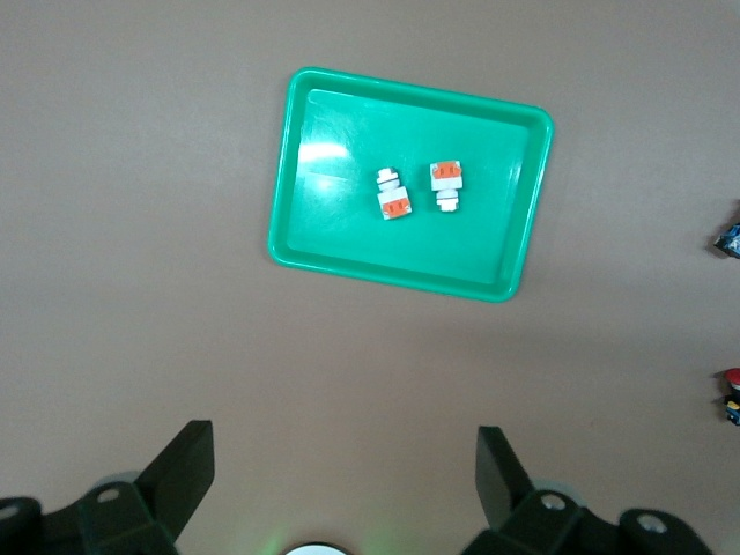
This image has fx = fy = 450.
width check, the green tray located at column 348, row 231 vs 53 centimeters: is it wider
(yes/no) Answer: no
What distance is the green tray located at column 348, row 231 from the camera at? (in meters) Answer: 0.613 meters
